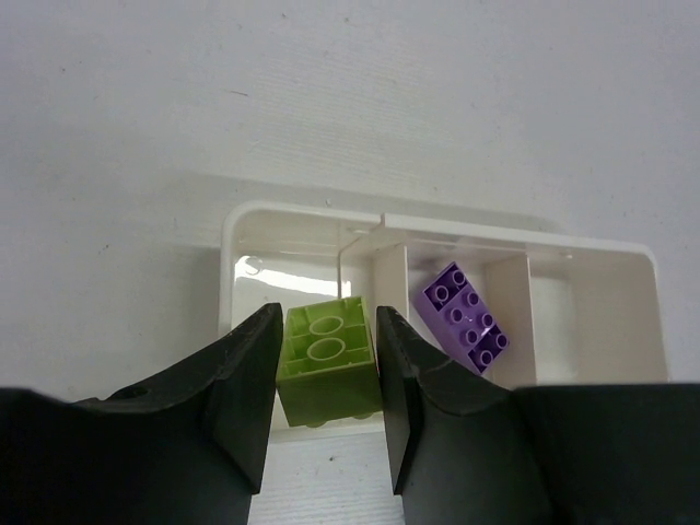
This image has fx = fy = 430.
**If the yellow-green lego at (326, 352) were picked up and set down at the purple lego at (465, 317), which way would it have moved across the image: left or right? Answer in JSON.**
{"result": "right"}

**Relative to the gripper, is the white container tray at (611, 251) positioned on the left or the right in this image? Answer in JSON.**
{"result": "right"}

**Up or down in the image: which way must the white container tray at (611, 251) move to reach the yellow-green lego at (326, 352)? Answer in JSON.**
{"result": "down"}

**Is the white container tray at (611, 251) a place that the yellow-green lego at (326, 352) reaches by moving closer to the camera or farther from the camera? Answer in JSON.**
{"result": "farther"}

**Is the yellow-green lego at (326, 352) a place that the purple lego at (465, 317) reaches by moving closer to the camera or farther from the camera? Answer in JSON.**
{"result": "closer"}

